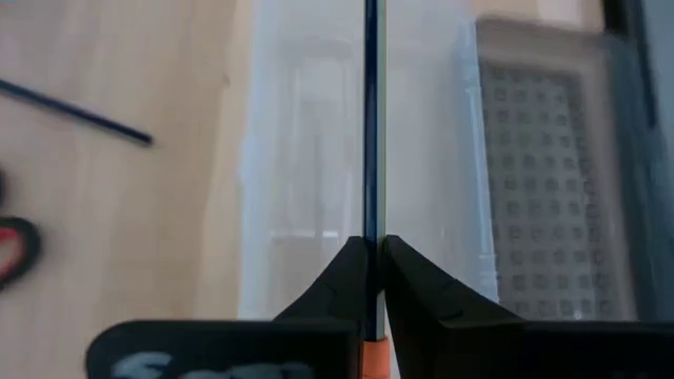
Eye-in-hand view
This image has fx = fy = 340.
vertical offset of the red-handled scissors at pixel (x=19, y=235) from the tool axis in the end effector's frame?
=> down by 0.9 inches
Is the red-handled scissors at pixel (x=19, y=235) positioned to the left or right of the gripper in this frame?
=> left
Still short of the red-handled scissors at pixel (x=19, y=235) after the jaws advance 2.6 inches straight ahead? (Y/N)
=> N
